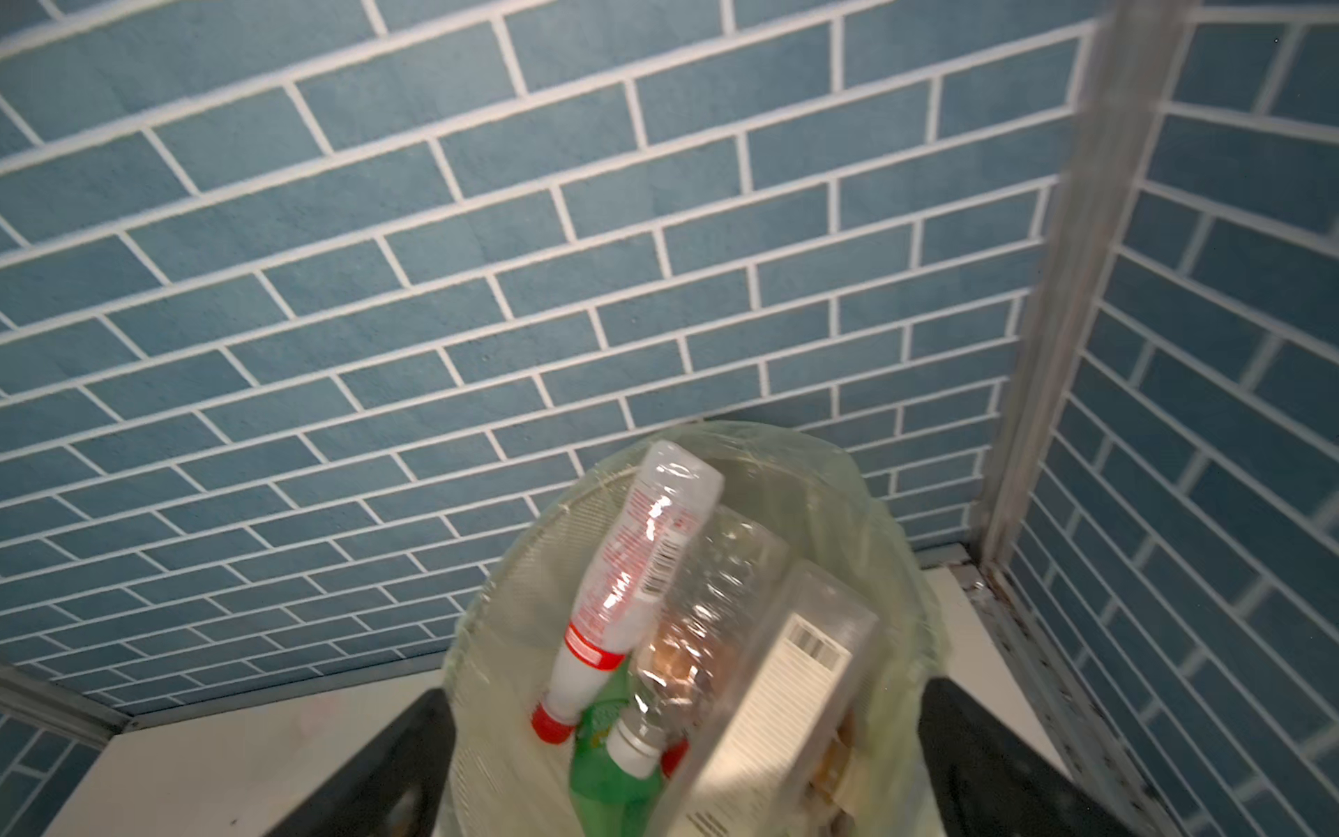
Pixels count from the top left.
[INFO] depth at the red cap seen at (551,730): 31.0 centimeters
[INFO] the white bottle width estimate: 5.4 centimeters
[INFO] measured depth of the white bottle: 30.3 centimeters
